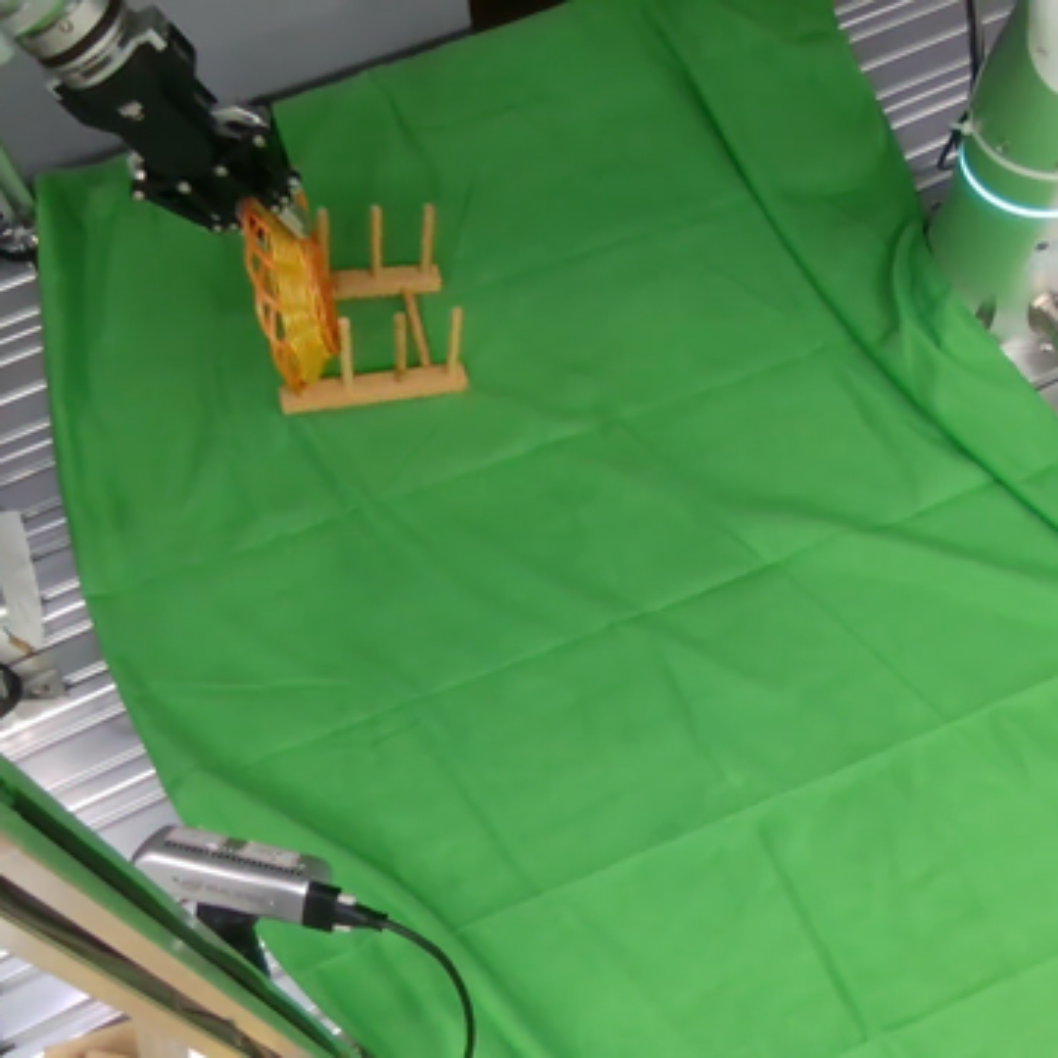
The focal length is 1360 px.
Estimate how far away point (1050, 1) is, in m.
0.90
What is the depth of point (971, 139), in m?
1.07
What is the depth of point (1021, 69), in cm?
97.4
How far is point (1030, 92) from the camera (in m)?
0.98
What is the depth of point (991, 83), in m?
1.02
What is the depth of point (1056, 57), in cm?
93.9
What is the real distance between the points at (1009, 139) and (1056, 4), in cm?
14.1
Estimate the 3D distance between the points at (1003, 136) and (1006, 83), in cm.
4.4
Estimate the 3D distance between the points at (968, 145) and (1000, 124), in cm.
5.6
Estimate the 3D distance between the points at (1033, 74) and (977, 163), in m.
0.11
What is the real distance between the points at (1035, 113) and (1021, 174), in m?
0.06
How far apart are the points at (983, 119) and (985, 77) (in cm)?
3.1
